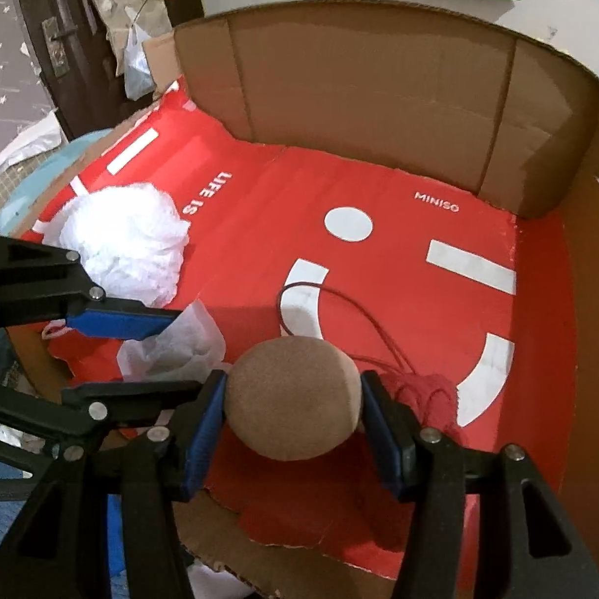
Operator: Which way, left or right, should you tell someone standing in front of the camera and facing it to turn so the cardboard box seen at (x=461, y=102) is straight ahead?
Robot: left
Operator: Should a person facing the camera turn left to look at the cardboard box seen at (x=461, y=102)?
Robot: yes
